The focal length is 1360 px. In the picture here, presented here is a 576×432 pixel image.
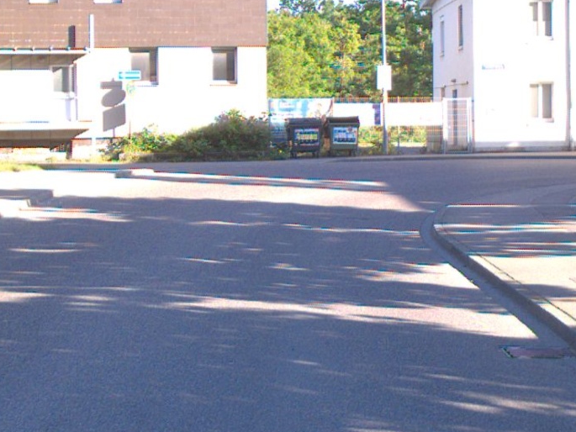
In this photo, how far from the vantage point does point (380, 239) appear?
57.1ft

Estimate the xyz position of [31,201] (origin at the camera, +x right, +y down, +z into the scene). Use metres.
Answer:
(-4.62, -0.26, 24.55)

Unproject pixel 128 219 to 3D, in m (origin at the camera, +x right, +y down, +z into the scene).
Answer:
(-2.44, 0.05, 20.87)

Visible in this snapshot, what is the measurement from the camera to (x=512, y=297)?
12085 mm

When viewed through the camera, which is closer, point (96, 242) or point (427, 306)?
point (427, 306)

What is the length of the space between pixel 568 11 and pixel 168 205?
31907mm

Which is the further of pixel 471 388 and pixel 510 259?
pixel 510 259

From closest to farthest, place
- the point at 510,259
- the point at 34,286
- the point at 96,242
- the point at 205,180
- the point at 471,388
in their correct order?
the point at 471,388 → the point at 34,286 → the point at 510,259 → the point at 96,242 → the point at 205,180

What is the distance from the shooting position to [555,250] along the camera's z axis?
48.6ft

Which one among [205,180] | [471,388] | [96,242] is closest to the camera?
[471,388]

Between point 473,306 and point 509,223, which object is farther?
point 509,223

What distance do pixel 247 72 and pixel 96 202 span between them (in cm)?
2615

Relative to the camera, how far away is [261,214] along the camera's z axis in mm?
21701

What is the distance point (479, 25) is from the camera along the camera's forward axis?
5185 cm

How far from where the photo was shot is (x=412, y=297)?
39.4 ft

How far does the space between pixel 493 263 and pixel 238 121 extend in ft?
119

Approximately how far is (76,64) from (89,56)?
58cm

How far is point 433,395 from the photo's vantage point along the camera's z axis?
7.87m

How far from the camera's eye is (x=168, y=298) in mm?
11754

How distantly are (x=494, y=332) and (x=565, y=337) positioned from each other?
529 millimetres

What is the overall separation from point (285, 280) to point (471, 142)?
39.8 meters

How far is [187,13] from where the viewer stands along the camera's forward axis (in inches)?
1967

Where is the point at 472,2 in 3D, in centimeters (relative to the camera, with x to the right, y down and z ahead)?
(715, -787, 5206)
